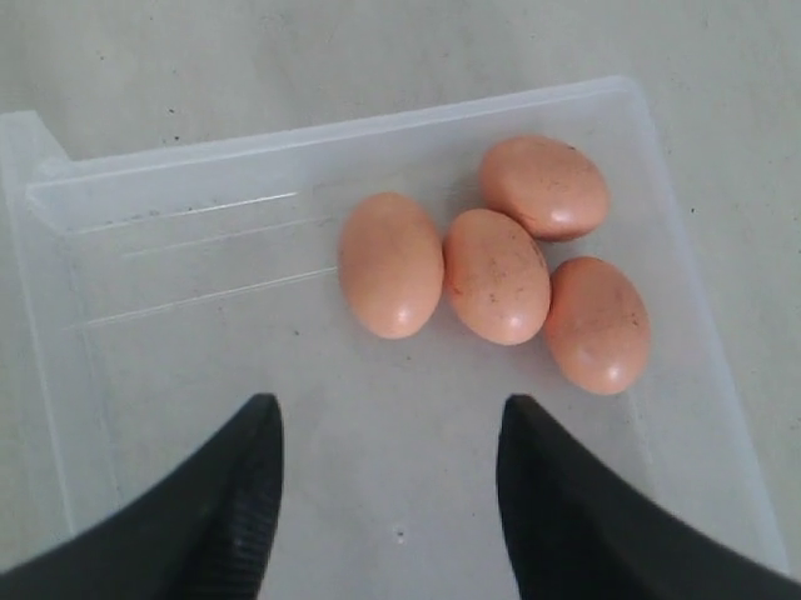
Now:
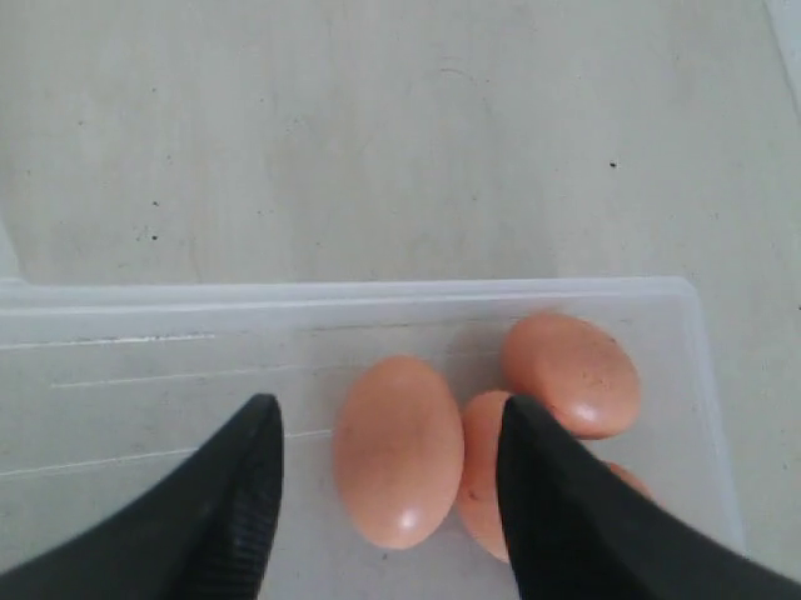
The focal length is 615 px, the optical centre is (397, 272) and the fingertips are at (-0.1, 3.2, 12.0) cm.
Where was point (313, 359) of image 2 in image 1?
[319, 212]
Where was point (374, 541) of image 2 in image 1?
[380, 334]
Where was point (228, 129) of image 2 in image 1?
[216, 37]
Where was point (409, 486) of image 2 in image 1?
[402, 290]
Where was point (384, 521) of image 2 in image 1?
[385, 318]
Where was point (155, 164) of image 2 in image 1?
[165, 78]
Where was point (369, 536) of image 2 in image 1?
[375, 330]
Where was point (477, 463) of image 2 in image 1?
[457, 265]
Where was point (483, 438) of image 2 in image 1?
[462, 246]
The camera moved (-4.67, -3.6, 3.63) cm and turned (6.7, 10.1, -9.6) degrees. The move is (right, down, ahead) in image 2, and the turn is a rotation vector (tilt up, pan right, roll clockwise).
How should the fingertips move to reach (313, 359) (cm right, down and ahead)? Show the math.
In image 1: (319, 212)
Lens distortion: small
Without the rotation = (319, 212) rotated by (-6.7, -10.1, 9.6) degrees = (212, 261)
Parallax in x = 212 − 313 = -101 px
Pixels from centre = 212 − 397 = -185 px
Depth = (focal length × move right − pixels from centre × move ahead) / parallax = (615 × (-4.67) − (-185) × 3.63) / (-101) = (-2872.05 − (-671.55)) / (-101) = -2200.5 / (-101) = 21.8 cm
Right of the camera = (x − centre x) × depth / focal length = (313 − 397) × 21.8 / 615 = -3.0 cm
Down from the camera = (y − centre y) × depth / focal length = (359 − 272) × 21.8 / 615 = 3.1 cm
From the fingertips = (right, down, depth) − fingertips = (-3.0, 3.1, 21.8) − (-0.1, 3.2, 12.0) = (-2.9, -0.1, 9.8) cm
Would the fingertips close on that exact spot? no
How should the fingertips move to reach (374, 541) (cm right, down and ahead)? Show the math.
In image 1: (380, 334)
Lens distortion: small
Without the rotation = (380, 334) rotated by (-6.7, -10.1, 9.6) degrees = (252, 397)
Parallax in y = 397 − 541 = -144 px
Pixels from centre = 397 − 272 = 125 px
Depth = (focal length × move down − pixels from centre × move ahead) / parallax = (615 × (-3.6) − 125 × 3.63) / (-144) = (-2214 − 453.75) / (-144) = -2667.75 / (-144) = 18.5 cm
Right of the camera = (x − centre x) × depth / focal length = (374 − 397) × 18.5 / 615 = -0.7 cm
Down from the camera = (y − centre y) × depth / focal length = (541 − 272) × 18.5 / 615 = 8.1 cm
From the fingertips = (right, down, depth) − fingertips = (-0.7, 8.1, 18.5) − (-0.1, 3.2, 12.0) = (-0.6, 4.9, 6.5) cm
Would the fingertips close on that exact spot? no
